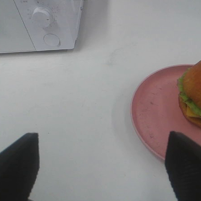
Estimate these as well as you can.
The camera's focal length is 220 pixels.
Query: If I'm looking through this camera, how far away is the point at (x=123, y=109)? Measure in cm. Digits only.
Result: 42.0
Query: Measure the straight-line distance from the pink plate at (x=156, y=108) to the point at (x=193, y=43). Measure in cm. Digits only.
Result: 20.5
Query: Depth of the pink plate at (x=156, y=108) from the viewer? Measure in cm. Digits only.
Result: 40.7
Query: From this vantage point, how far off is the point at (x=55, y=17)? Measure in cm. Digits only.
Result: 45.1
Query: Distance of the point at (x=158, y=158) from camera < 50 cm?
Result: Yep
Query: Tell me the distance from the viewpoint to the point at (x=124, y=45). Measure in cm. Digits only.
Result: 52.9
